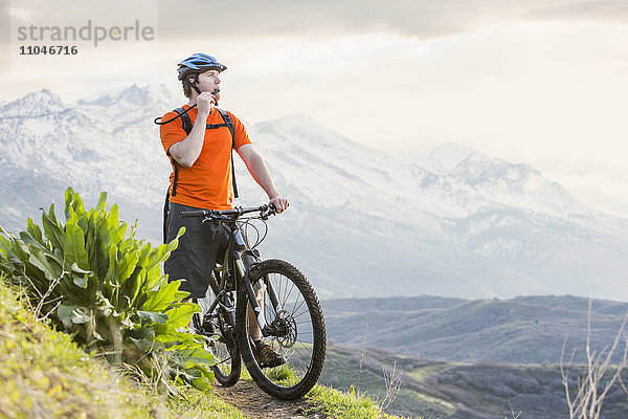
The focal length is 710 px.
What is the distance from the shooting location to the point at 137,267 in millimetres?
4574

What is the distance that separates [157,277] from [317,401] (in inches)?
65.1

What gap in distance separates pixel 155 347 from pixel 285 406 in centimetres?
138

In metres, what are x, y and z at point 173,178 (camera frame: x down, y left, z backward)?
(-0.25, 1.14, -5.71)

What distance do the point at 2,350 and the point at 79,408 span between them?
49 cm

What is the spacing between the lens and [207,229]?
5617 mm

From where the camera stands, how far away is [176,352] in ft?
15.1

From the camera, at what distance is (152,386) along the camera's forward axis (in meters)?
4.32

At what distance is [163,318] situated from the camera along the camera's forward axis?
4.44 m

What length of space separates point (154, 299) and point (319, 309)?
1132 millimetres

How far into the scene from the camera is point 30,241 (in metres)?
4.71

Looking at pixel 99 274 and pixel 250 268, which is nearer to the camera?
pixel 99 274

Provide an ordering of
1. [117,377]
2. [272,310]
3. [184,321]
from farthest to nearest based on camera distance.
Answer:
[272,310]
[184,321]
[117,377]

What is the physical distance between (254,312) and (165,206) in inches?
47.1

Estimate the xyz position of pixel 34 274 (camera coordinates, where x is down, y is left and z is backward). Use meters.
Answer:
(0.42, 1.81, -4.57)

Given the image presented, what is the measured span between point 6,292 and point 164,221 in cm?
209

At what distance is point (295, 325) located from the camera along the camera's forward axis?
5262 millimetres

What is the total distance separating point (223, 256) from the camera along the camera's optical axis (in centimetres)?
579

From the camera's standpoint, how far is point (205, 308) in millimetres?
6102

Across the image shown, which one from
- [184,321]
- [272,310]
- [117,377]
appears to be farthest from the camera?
[272,310]

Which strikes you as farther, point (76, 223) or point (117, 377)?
point (76, 223)

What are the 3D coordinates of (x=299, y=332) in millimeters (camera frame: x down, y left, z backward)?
(905, 104, -5199)

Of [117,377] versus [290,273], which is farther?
[290,273]
